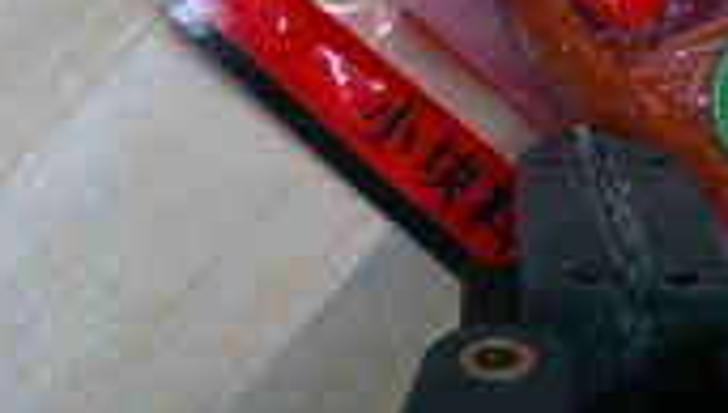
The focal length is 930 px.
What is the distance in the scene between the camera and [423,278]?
113mm

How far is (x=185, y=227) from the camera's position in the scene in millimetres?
115

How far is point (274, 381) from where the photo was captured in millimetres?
110

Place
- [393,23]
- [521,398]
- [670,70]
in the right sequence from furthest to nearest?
[393,23] > [670,70] > [521,398]

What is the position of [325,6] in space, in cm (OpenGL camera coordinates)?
(-0.5, 2.6, -12.2)

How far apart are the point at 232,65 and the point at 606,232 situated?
5.8 cm

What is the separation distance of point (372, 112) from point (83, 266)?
0.038 m

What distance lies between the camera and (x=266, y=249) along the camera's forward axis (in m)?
0.114

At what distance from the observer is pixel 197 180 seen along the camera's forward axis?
0.383 feet

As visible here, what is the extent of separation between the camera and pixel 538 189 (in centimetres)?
8.8

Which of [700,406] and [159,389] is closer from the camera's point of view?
[700,406]

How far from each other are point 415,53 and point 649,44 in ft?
0.105

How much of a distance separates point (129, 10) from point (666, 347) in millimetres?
81

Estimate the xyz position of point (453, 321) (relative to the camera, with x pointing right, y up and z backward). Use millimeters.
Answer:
(11, -14, -112)

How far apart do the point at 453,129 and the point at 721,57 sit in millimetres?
34

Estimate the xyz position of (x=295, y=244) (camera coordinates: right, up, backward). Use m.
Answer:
(-0.008, -0.004, -0.115)

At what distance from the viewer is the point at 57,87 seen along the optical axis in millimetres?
120

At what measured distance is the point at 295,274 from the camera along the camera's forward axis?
114mm

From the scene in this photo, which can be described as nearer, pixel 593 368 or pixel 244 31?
pixel 593 368

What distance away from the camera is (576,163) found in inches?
3.59

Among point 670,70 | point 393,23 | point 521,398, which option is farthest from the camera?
point 393,23

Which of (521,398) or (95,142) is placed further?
(95,142)
